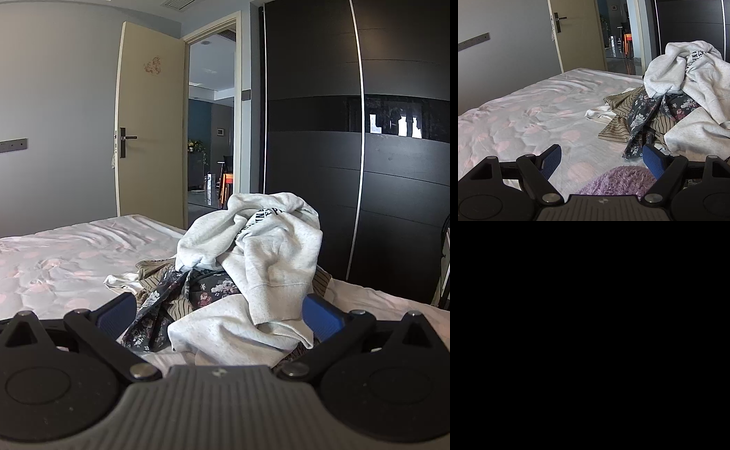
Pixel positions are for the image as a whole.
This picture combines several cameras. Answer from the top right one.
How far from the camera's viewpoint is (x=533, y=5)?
1676 mm

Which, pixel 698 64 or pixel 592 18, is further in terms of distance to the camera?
pixel 592 18

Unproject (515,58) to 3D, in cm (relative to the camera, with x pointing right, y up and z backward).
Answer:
(-91.7, 59.8, -180.2)

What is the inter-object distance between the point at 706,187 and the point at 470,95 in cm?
213.8

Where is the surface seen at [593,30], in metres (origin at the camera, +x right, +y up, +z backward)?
(-0.020, 1.098, -2.202)

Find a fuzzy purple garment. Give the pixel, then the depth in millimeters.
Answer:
(620,179), 211 millimeters

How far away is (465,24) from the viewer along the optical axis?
1338 mm

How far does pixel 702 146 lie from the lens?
295mm

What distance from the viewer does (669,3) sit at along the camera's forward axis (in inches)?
55.56

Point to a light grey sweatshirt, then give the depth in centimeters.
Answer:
(695,85), 41.1 centimeters

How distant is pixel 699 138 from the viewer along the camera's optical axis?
0.304 metres

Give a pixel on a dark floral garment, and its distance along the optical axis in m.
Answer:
[639, 118], 0.457 m

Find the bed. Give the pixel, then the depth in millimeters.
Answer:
(513, 118), 799 millimeters

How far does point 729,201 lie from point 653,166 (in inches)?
2.66

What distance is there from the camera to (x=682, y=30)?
145.1cm

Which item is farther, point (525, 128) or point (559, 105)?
point (559, 105)

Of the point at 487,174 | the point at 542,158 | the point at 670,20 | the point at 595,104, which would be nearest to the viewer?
the point at 487,174

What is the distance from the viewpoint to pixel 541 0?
1703 millimetres

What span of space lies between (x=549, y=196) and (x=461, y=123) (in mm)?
1121

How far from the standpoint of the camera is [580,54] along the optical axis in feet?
7.133

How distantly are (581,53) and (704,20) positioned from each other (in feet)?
5.017
